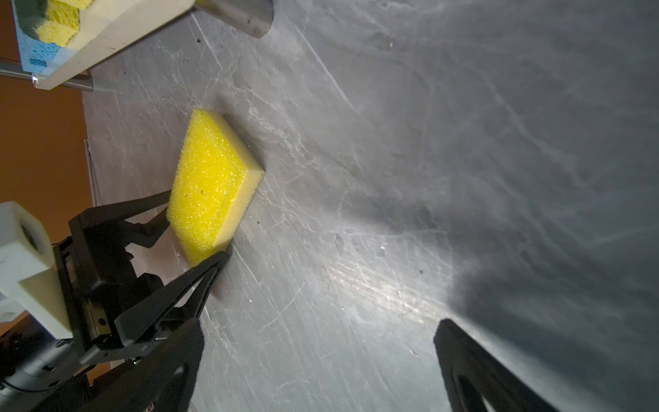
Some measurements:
How much distance separates the camera from the spot at (313,65)?
Estimated at 13.4cm.
Give the 3D distance separating the spot at (119,130) and the spot at (241,300).
Somewhere around 33.0cm.
Does the spot at (500,329) sit beyond the 4.5cm mark from the camera?
Yes
